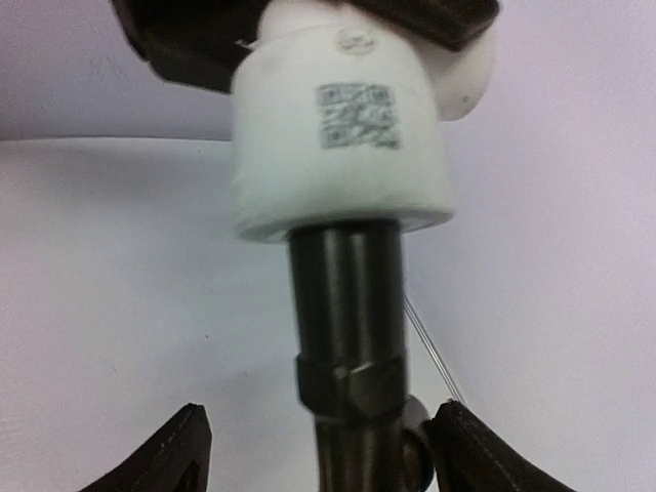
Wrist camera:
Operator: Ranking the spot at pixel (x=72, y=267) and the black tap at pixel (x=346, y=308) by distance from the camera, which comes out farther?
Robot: the spot at pixel (x=72, y=267)
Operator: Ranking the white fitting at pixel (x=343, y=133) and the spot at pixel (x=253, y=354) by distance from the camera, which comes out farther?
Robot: the spot at pixel (x=253, y=354)
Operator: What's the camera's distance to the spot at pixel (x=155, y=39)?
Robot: 8.3cm
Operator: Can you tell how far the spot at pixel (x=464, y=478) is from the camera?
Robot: 7.4cm
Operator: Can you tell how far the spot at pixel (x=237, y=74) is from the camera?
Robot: 5.5cm
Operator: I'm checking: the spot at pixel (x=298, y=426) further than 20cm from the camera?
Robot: yes
